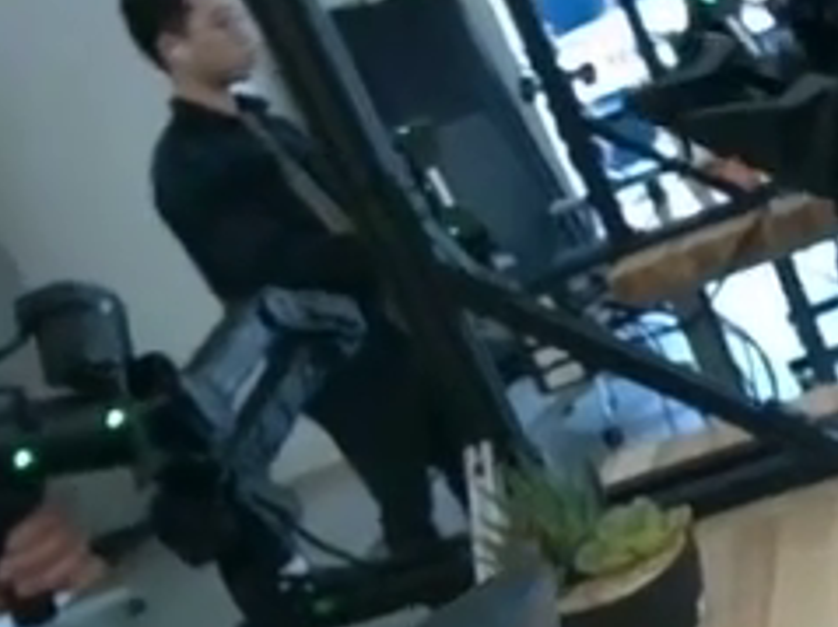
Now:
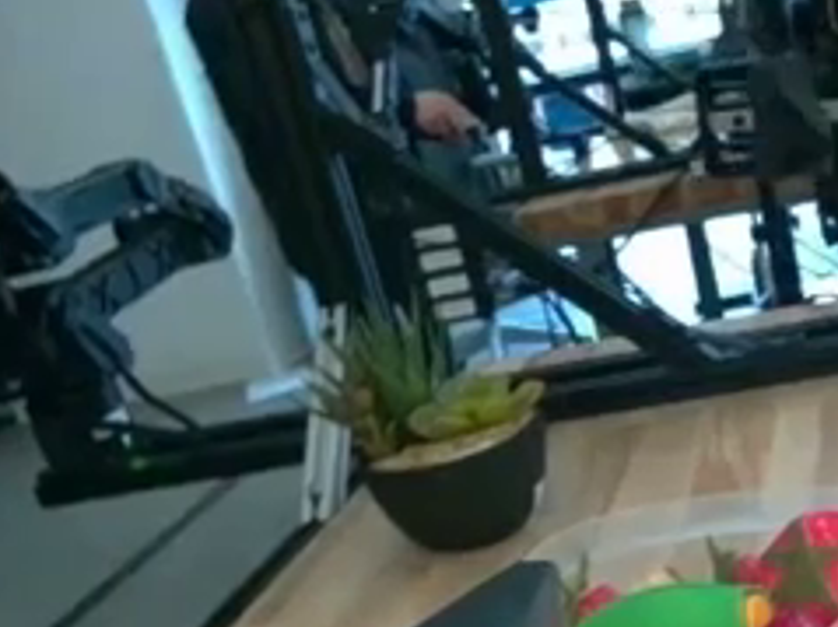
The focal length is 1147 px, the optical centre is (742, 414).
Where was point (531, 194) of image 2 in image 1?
[618, 254]
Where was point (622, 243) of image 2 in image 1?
[715, 288]
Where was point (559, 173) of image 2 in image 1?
[640, 224]
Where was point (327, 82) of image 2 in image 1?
[442, 242]
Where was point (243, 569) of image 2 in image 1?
out of view
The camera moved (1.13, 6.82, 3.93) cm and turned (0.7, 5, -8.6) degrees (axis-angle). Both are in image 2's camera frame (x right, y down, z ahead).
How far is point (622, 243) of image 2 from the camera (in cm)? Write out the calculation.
Same point in image 1: (715, 288)
Lens distortion: small
With the camera's turn undone = (715, 288) rotated by (-0.7, -5, 8.6) degrees = (633, 291)
Disparity in y = 291 - 243 = 48 px
Pixels from centre = 291 - 414 = -123 px
Depth = (focal length · move down - pixels from centre · move ahead) / disparity = (1147 · 6.82 - (-123) · 3.93) / 48 = (7822.54 - (-483.39)) / 48 = 8305.93 / 48 = 173.0 cm
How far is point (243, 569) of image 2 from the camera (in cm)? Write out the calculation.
Same point in image 1: out of view, so can't triangulate
Depth by eye ≈ 64.3 cm
